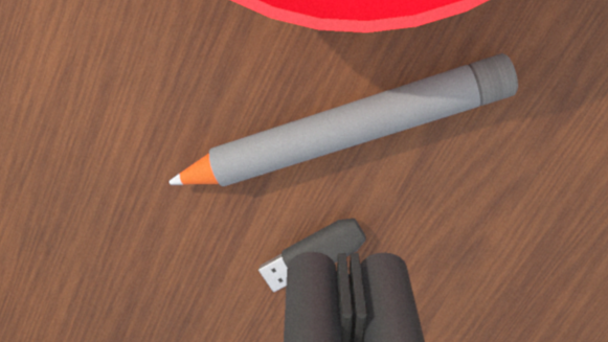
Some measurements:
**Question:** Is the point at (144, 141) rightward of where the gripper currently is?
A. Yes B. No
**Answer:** B

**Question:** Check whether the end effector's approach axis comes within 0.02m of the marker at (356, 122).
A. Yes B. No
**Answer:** A

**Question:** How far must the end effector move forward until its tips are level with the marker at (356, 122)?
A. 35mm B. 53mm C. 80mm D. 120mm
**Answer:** C

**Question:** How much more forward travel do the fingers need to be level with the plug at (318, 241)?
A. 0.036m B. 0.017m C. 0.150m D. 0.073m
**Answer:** D

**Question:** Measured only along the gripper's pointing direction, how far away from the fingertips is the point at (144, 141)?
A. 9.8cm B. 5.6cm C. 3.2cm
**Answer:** A

